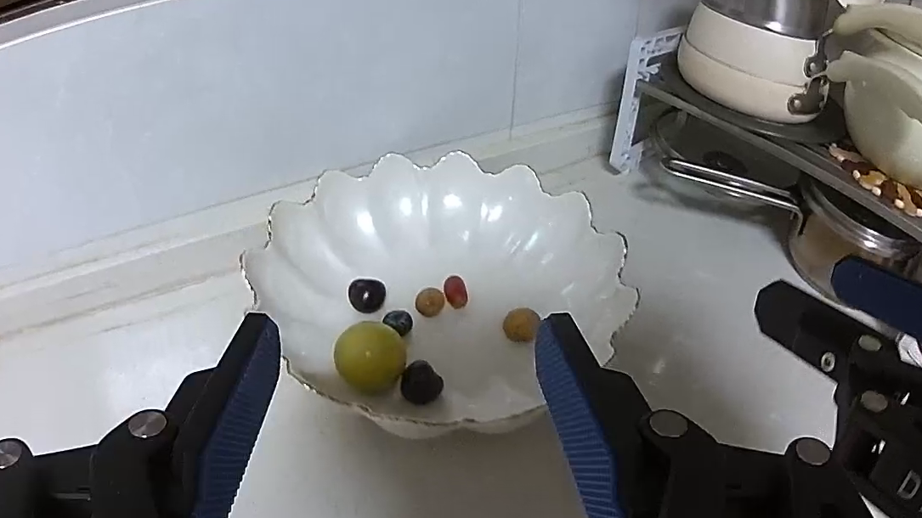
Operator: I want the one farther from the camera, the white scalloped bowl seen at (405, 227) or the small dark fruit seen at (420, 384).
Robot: The white scalloped bowl.
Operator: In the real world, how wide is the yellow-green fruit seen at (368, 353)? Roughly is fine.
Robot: 48 mm.
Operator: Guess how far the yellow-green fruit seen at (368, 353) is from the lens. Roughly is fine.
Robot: 319 mm.
